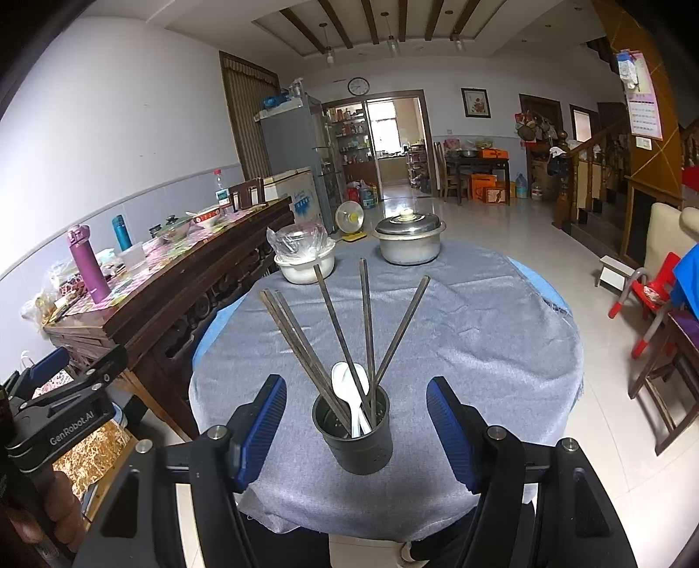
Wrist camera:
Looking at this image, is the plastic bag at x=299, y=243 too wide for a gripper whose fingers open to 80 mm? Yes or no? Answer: yes
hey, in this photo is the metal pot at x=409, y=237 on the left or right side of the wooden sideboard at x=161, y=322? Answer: right
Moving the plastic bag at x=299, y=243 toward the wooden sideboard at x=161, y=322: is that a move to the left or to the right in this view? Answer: left
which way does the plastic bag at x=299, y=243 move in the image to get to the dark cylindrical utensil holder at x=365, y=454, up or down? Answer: down
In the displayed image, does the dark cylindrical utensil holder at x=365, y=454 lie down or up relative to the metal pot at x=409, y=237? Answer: down
